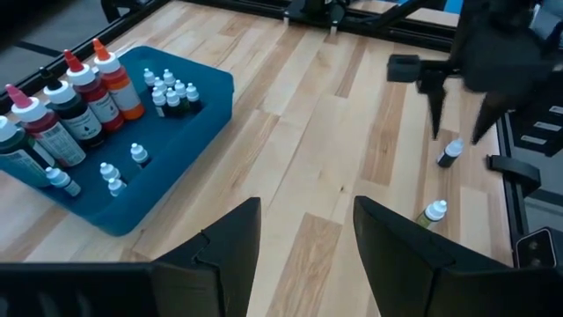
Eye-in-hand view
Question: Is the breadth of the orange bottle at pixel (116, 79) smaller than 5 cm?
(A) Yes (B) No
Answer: A

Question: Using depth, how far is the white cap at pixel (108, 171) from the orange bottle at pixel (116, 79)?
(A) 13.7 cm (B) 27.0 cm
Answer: A

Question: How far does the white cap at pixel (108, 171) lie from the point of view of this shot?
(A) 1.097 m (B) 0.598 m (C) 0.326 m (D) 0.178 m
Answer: C

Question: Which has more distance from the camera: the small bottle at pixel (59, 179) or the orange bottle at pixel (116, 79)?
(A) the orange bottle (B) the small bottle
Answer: A

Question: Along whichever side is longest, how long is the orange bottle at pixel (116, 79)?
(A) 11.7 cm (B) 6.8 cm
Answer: A

